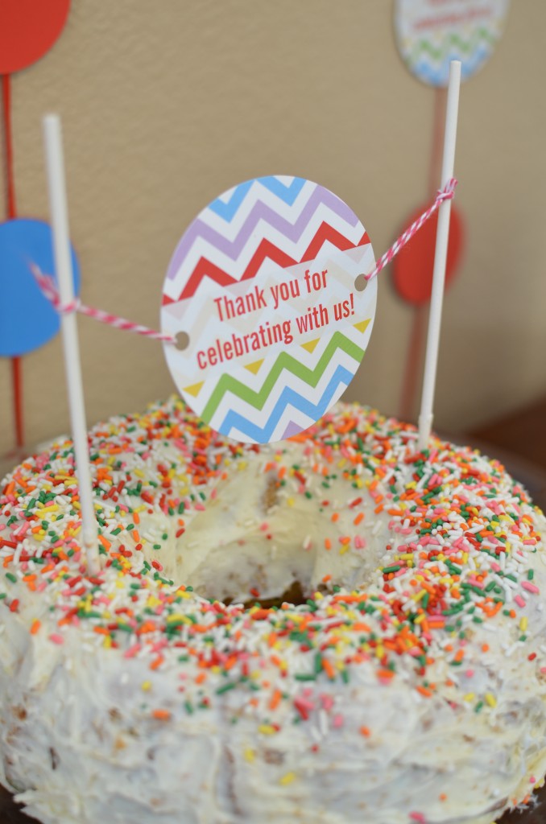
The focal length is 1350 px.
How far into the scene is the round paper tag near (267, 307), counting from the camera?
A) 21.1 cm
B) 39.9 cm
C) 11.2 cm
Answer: B
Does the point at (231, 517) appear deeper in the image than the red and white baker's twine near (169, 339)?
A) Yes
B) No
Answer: A
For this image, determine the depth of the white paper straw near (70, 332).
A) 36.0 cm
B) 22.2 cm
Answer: A
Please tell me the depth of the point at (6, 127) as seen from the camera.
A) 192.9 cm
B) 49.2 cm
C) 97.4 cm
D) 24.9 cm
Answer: B
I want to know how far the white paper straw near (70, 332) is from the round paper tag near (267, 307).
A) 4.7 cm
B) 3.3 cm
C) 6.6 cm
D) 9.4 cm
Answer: C
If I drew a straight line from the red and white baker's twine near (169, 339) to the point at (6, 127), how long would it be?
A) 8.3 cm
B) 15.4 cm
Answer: B
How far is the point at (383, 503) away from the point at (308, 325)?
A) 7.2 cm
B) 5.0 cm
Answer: A
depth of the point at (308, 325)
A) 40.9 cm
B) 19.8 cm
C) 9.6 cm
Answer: A
